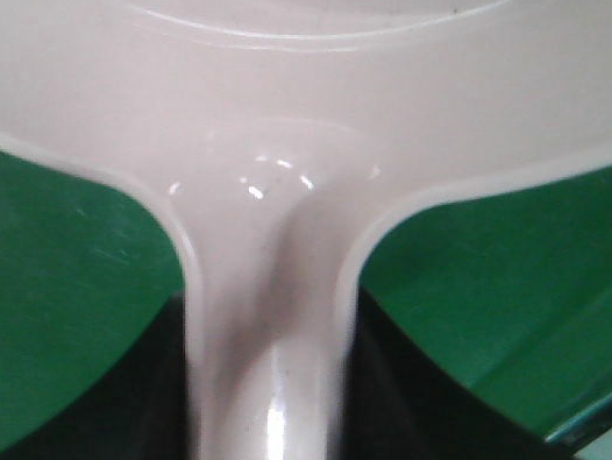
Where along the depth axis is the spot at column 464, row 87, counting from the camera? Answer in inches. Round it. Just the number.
5
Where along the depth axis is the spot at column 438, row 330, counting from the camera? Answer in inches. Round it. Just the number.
9
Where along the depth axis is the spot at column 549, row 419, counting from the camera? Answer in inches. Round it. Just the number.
9
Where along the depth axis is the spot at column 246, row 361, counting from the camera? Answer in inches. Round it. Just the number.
3
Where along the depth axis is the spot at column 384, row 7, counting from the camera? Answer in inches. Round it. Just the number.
5
